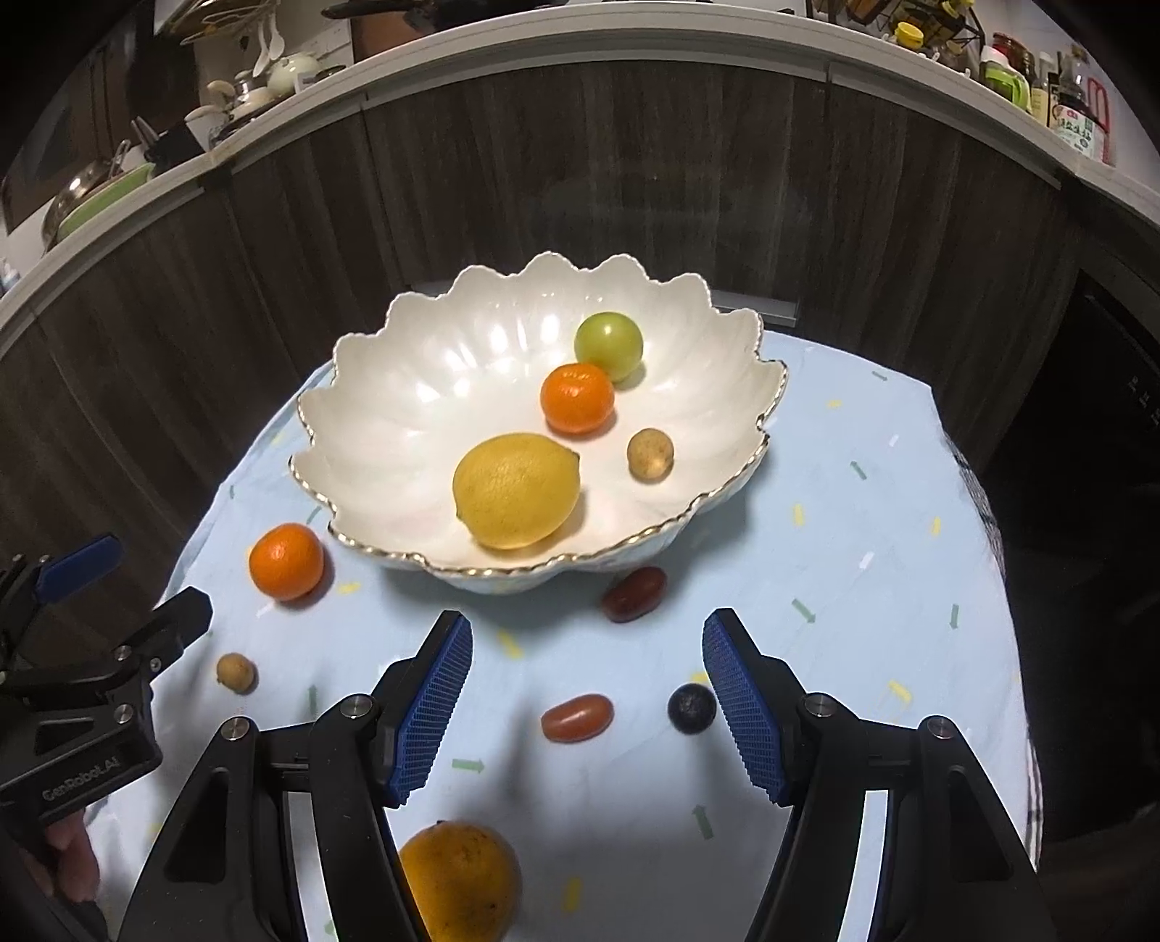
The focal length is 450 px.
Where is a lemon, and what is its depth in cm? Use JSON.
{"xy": [517, 485], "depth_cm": 19.3}
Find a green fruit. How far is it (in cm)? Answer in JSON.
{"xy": [610, 341], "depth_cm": 27.8}
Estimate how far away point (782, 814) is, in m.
0.14
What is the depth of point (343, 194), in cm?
49.0
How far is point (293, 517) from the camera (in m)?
0.25
